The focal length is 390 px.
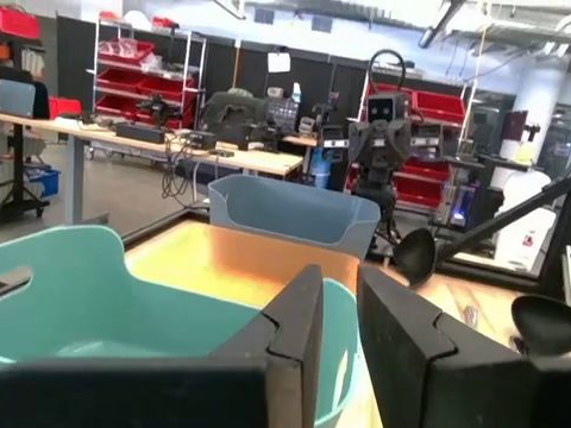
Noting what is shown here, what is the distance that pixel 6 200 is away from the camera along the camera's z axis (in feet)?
8.798

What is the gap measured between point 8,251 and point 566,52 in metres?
4.831

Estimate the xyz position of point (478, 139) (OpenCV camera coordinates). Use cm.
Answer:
(188.8, -72.5, 365.2)

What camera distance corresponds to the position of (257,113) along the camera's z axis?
2.889 m

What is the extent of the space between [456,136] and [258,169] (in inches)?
91.94

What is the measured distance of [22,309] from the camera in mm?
327

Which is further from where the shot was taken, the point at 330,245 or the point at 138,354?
the point at 330,245

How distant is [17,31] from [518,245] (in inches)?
161.70

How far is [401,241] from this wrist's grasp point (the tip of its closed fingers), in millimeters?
651

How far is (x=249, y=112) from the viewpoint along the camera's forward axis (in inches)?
114.35

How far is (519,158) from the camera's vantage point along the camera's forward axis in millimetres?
3427

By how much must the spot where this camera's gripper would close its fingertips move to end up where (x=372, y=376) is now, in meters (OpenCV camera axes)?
(0.004, 0.017, -0.023)

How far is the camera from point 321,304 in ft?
0.286

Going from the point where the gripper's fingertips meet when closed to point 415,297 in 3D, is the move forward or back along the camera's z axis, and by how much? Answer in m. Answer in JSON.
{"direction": "back", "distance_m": 0.029}

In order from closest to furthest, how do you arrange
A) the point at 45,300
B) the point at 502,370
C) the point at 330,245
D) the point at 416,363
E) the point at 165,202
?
the point at 502,370 < the point at 416,363 < the point at 45,300 < the point at 330,245 < the point at 165,202

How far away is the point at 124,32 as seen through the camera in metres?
3.870

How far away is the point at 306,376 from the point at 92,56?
447.0 centimetres

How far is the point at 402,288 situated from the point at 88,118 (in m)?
2.854

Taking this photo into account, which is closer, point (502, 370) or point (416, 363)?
point (502, 370)

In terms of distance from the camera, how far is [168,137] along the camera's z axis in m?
2.430

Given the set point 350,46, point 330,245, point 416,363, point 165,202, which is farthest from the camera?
point 350,46

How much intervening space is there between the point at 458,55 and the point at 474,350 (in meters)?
4.660

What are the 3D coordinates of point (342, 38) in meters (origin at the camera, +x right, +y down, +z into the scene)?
(0.622, -1.911, 4.173)

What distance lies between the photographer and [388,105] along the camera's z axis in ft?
1.970

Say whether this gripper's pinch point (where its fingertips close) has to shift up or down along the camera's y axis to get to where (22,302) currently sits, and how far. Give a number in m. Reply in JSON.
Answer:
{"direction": "down", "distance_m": 0.053}

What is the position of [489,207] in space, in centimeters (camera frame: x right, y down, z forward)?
(188.6, -6.0, 344.8)

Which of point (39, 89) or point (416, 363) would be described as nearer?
point (416, 363)
